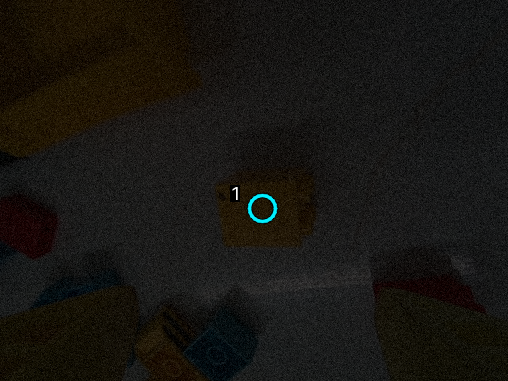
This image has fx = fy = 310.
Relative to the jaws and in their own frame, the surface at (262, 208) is 0.3 centimetres to the right, 0.1 centimetres up and 5.4 centimetres forward.
